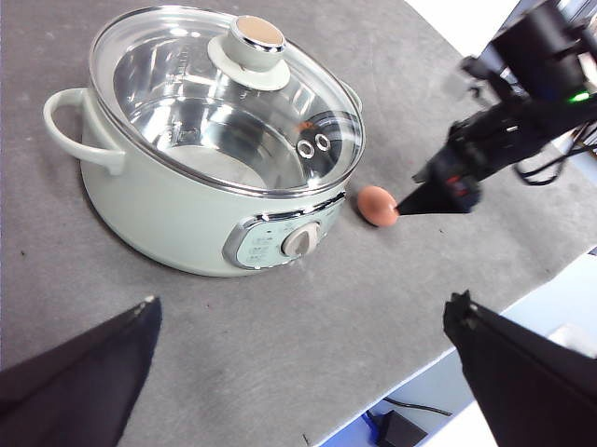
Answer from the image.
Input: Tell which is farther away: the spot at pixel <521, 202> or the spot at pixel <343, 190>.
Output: That would be the spot at pixel <521, 202>.
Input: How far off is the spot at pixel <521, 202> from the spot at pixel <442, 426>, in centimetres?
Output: ~44.8 centimetres
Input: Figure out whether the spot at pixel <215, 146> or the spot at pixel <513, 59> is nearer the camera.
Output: The spot at pixel <513, 59>.
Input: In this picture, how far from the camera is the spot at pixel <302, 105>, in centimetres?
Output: The camera is 45.4 centimetres from the spot at pixel <302, 105>.
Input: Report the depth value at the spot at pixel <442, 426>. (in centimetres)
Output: It's 41.7 centimetres away.
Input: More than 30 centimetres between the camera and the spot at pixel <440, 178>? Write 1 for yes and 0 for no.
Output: 1
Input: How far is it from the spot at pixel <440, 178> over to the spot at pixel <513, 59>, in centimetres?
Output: Around 12.9 centimetres.
